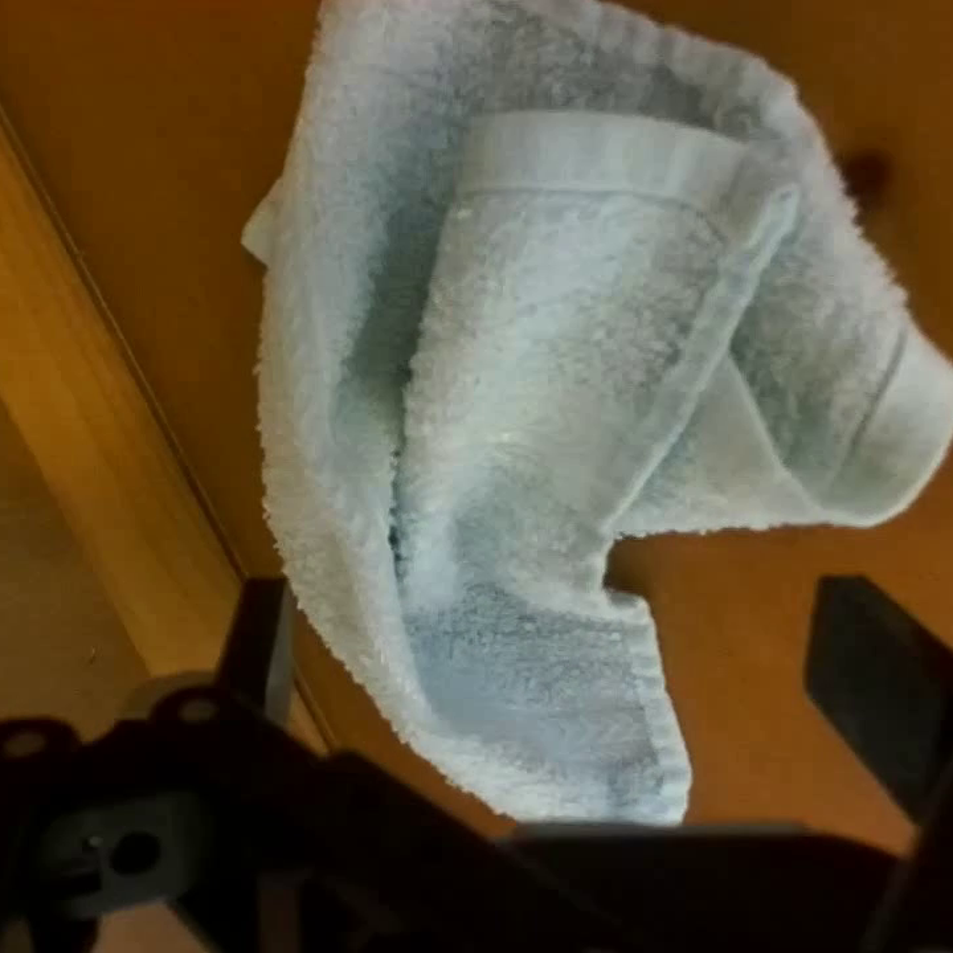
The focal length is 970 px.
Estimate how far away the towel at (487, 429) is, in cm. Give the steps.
Actual span ≈ 14.3 cm
Edges: (328, 647), (759, 60)
Span in pixels = sqrt((759 - 328)^2 + (647 - 60)^2) = 728 px
Distance from the camera = focal length * actual span / span in pixels = 970 * 14.3 / 728 = 19.1 cm
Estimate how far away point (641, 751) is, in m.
0.229
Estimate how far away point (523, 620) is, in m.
0.230
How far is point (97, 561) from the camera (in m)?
0.277
